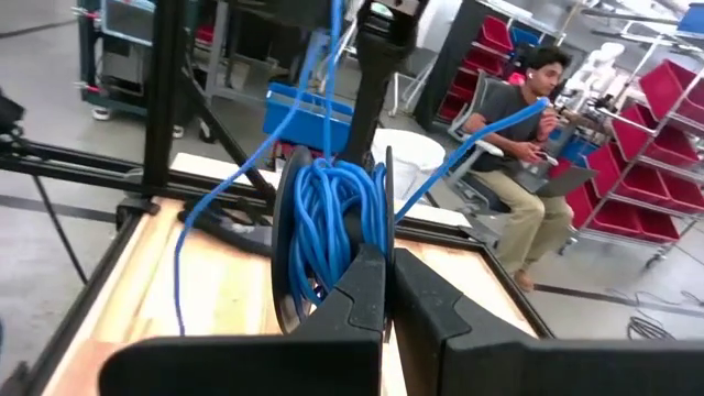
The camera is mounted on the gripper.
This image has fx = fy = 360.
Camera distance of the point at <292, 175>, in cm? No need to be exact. Somewhere near 12 cm.
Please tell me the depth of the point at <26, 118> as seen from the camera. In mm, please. Close to 1966 mm.
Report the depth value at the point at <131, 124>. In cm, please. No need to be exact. Its depth is about 228 cm.
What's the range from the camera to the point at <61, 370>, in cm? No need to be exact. 36 cm, roughly.
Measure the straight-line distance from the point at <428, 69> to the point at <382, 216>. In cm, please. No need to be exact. Around 522 cm, point to point.
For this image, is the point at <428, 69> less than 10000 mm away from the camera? yep
